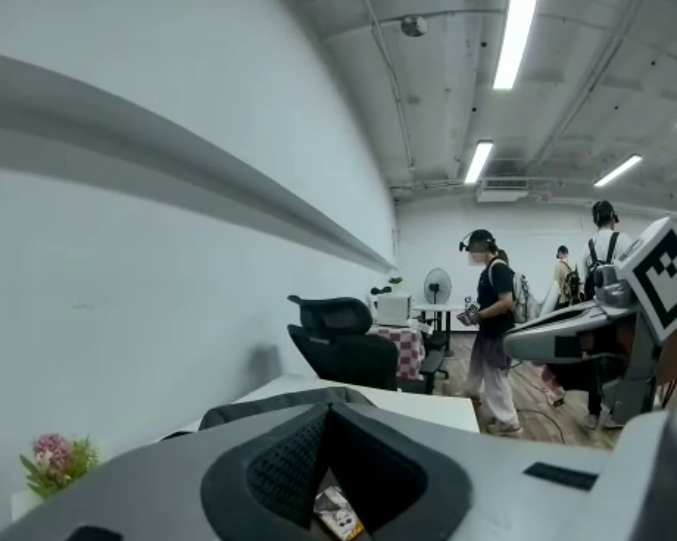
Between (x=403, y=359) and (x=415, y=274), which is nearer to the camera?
(x=403, y=359)

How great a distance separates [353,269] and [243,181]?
1.612 m

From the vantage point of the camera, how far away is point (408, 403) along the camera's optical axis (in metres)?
0.515

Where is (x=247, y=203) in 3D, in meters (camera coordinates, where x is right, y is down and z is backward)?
(-0.383, -0.293, -0.900)

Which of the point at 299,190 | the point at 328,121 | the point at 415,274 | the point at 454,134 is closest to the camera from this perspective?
the point at 299,190

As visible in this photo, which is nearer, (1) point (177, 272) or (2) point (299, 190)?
(1) point (177, 272)

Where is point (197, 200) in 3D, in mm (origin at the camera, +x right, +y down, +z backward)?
(-468, -246, -663)

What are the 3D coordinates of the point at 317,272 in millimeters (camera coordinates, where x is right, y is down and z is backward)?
(-143, 14, -1485)

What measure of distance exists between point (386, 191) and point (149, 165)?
12.319 feet

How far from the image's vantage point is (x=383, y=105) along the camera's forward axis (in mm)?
2319

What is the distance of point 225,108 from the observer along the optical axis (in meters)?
0.581

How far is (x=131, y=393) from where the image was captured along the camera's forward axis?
385 millimetres

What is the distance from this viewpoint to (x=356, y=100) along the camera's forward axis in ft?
7.370

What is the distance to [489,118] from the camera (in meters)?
2.561

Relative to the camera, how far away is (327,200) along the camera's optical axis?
4.295 ft

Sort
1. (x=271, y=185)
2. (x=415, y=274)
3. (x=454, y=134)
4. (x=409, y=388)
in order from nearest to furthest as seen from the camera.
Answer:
(x=271, y=185) → (x=409, y=388) → (x=454, y=134) → (x=415, y=274)

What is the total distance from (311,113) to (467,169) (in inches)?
122.53

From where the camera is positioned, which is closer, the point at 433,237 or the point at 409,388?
the point at 409,388

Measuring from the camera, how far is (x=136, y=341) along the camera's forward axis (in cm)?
43.1

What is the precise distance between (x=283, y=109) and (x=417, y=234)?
14.095ft

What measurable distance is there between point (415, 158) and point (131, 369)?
435.4cm

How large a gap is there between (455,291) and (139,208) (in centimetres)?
487.3

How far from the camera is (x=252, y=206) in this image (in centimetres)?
92.3
